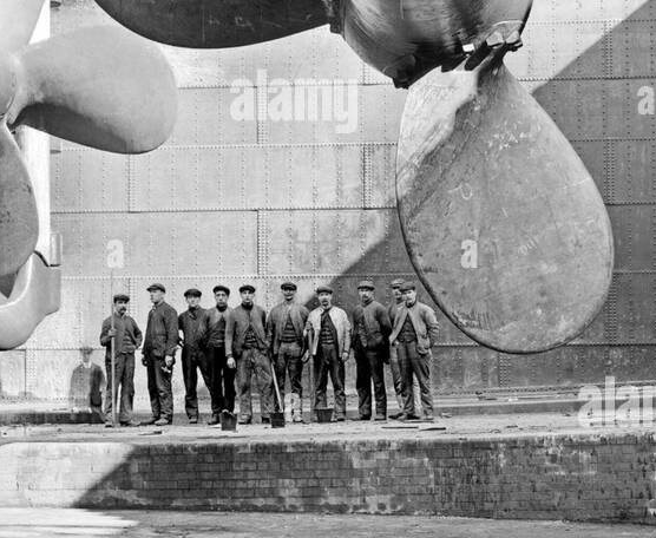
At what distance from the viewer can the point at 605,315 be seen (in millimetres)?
17662

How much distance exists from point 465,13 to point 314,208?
457 inches

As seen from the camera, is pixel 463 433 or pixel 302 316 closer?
pixel 463 433

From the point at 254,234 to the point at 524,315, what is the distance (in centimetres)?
1087

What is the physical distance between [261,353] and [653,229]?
555 centimetres

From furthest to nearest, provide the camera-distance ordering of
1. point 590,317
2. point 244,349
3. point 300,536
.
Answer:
point 244,349, point 300,536, point 590,317

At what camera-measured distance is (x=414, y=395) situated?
15708 mm

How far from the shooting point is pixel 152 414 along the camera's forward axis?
1639cm

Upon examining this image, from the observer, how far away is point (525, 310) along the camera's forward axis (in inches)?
287

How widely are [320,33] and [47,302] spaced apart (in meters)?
6.90

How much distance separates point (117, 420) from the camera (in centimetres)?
1537

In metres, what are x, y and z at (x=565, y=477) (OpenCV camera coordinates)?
(1.77, 1.55, 11.55)

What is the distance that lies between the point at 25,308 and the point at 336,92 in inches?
290

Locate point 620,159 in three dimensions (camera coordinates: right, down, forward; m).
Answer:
(3.39, -1.27, 17.75)

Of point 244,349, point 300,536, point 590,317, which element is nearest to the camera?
point 590,317

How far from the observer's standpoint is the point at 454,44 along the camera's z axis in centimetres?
690

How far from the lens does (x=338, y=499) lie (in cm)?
1192

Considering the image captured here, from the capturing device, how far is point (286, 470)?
1197 centimetres

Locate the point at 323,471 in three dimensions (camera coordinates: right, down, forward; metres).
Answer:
(-0.03, 1.56, 11.95)

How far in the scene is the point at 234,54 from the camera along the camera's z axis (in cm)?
1804

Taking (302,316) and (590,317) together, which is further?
(302,316)

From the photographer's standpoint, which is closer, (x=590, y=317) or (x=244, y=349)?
(x=590, y=317)

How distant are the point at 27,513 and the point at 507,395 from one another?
6.85 metres
